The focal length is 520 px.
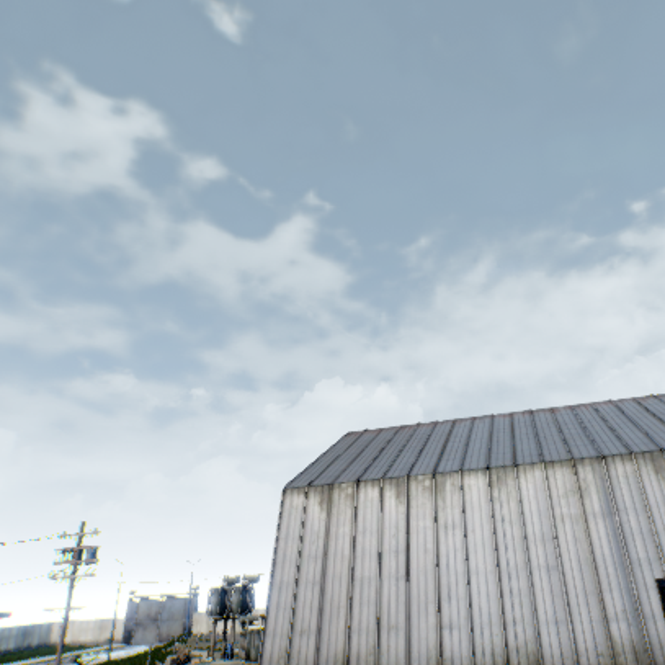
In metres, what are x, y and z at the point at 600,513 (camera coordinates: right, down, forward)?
(12.74, 8.73, 23.00)

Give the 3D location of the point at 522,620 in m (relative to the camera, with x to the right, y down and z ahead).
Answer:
(8.41, 12.80, 21.76)

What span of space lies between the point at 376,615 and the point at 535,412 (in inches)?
759

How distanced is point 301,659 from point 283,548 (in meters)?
5.37

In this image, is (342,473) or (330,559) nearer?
(330,559)

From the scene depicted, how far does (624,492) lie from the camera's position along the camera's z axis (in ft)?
75.9

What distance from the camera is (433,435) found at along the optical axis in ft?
117

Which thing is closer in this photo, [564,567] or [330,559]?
[564,567]

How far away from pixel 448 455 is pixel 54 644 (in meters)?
79.8

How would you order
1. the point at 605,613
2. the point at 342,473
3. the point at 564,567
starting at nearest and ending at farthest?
the point at 605,613, the point at 564,567, the point at 342,473

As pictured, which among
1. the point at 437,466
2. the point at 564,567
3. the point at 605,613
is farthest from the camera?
the point at 437,466

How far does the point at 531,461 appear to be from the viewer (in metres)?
25.9

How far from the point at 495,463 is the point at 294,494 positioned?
37.2 feet

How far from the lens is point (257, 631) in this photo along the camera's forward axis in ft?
160

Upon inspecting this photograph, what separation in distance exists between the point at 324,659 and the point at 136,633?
219ft

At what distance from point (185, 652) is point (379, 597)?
1502 inches

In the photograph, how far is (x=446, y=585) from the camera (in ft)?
78.1

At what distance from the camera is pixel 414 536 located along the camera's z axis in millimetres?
25773

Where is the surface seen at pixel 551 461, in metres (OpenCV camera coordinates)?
(11.31, 6.77, 25.34)

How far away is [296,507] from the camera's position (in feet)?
96.0

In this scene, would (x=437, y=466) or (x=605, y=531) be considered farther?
(x=437, y=466)

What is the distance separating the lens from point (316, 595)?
85.1 ft

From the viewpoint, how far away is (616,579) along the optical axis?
21.2 meters
